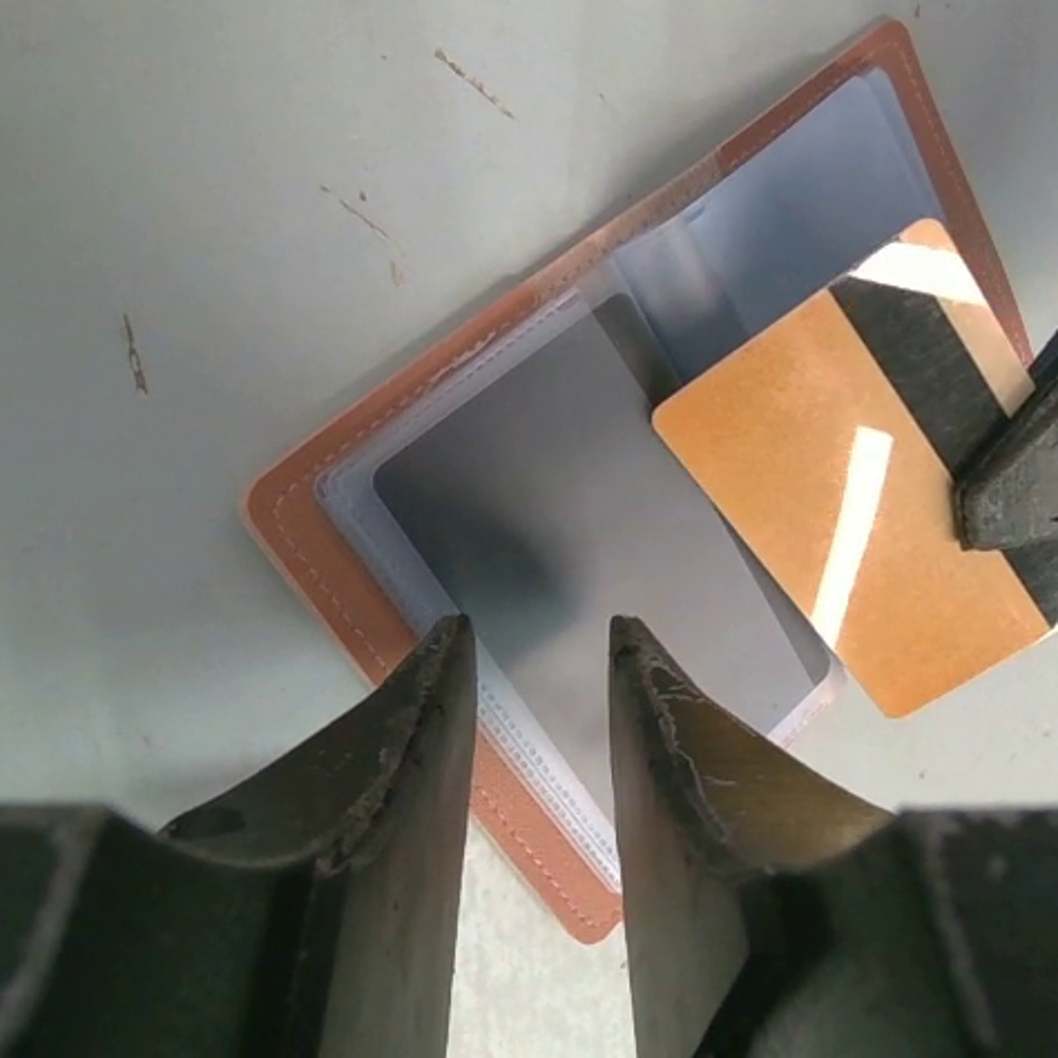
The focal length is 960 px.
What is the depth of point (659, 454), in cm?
17.5
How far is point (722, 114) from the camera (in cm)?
17.3
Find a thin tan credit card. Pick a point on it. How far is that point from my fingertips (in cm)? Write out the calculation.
Where the fingertips would meet: at (539, 640), depth ≈ 14.9 cm
Thin tan credit card: at (831, 422), depth ≈ 15.9 cm
Ahead = object depth - fingertip depth = 15.9 - 14.9 = 1.0 cm
Right of the fingertips ≈ 4.8 cm
Down from the fingertips ≈ -3.5 cm
Straight-line distance = sqrt(ahead^2 + right^2 + down^2) = sqrt(1.0^2 + 4.8^2 + (-3.5)^2) = 6.0 cm
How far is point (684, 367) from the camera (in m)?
0.17
